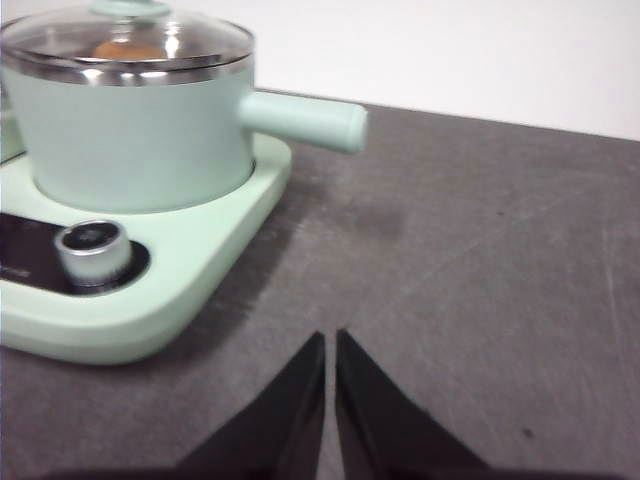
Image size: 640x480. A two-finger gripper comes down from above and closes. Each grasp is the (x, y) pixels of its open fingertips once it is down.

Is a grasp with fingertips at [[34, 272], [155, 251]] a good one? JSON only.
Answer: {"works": true}

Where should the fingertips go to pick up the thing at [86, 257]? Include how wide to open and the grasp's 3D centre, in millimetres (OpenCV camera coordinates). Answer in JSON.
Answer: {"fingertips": [[36, 271], [152, 247]], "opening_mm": 55, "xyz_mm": [-121, 11, 237]}

